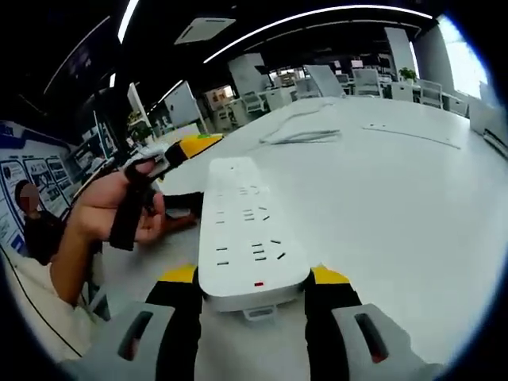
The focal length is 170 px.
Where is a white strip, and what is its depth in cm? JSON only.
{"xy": [248, 230], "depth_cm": 12.0}
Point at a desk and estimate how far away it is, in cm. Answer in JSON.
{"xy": [397, 198], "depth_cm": 14.1}
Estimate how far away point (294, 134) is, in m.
0.39
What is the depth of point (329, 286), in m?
0.07
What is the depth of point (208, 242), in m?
0.11
